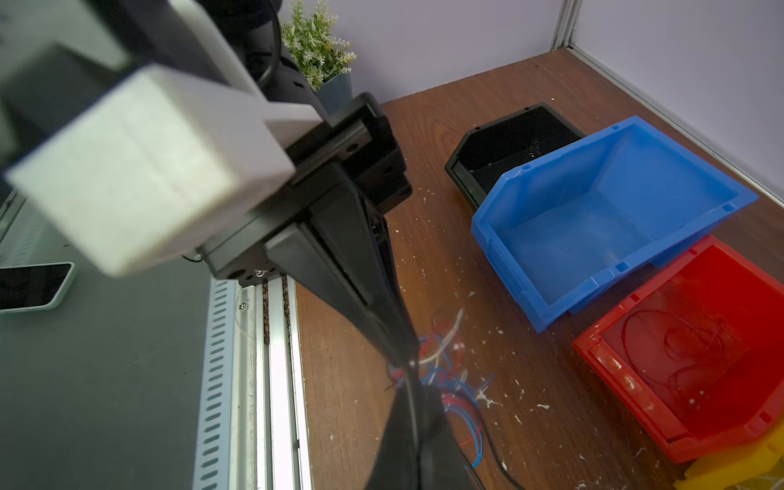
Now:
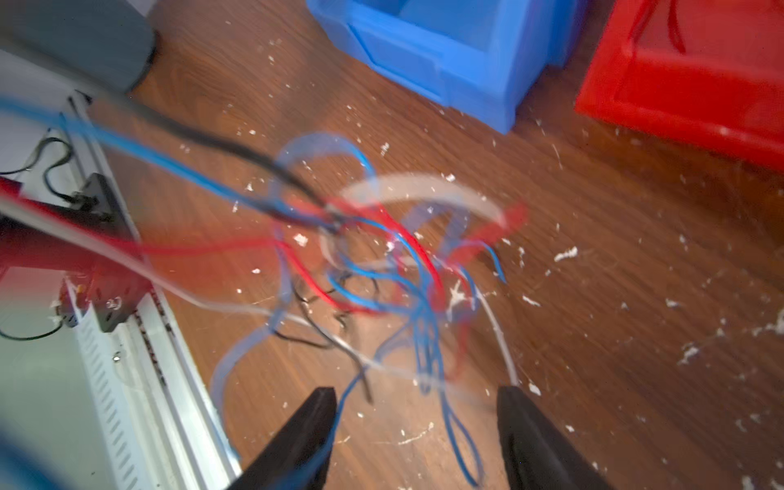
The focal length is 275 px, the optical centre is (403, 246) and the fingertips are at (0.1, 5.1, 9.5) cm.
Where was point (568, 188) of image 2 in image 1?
[555, 374]
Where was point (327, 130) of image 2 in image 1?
[444, 262]
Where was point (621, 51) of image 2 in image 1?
[595, 337]
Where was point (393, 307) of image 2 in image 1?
[443, 381]
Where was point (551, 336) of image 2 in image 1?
[521, 443]
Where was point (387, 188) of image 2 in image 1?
[465, 314]
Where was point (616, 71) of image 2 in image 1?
[591, 342]
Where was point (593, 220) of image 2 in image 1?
[561, 396]
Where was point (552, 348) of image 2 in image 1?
[519, 449]
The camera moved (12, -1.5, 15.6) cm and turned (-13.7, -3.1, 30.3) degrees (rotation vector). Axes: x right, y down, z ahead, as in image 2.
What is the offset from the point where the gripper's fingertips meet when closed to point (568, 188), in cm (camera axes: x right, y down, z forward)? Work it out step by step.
Same point in image 1: (555, 374)
Lens distortion: small, but non-square pixels can throw off triangulation
Depth by eye: about 16.4 cm
Right of the camera: about 9.8 cm
Down from the camera: about -3.2 cm
Offset = (right, down, depth) - fingertips = (9.8, -3.2, 16.4) - (0.1, 5.1, 9.5) = (9.7, -8.3, 6.9) cm
Between the fingers? no
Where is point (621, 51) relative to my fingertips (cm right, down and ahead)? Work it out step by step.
Same point in image 1: (595, 337)
Lens distortion: small, but non-square pixels can throw off triangulation
Depth by eye: about 12.3 cm
Right of the camera: about 9.7 cm
Down from the camera: about -8.2 cm
Offset = (right, down, depth) - fingertips = (9.7, -8.2, 12.3) - (0.1, 5.1, 9.5) = (9.6, -13.3, 2.8) cm
Between the fingers? no
